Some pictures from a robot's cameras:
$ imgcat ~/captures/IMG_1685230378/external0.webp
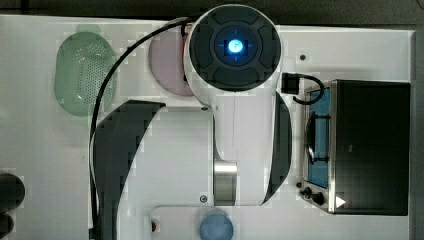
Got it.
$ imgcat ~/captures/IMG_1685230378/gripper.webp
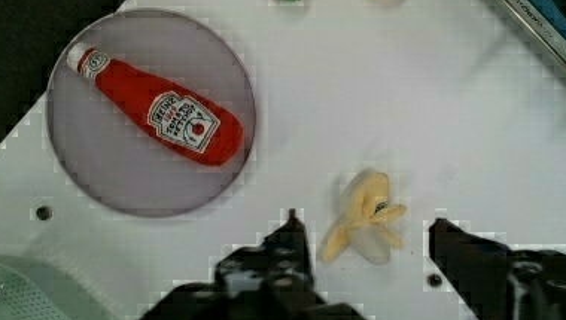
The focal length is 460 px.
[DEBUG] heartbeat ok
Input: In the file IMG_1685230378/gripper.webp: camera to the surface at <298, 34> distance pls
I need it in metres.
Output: About 0.579 metres
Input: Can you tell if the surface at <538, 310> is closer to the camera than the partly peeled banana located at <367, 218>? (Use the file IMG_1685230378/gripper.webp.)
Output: Yes
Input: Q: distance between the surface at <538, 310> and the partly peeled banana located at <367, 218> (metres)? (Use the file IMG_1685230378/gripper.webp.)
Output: About 0.444 metres
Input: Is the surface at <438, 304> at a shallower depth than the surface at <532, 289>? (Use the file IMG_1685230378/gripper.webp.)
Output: No
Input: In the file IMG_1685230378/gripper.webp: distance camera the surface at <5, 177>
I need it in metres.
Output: About 0.559 metres
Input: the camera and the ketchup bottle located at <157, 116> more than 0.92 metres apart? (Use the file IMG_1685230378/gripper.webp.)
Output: No
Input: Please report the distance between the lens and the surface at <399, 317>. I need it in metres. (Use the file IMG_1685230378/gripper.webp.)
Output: About 0.560 metres
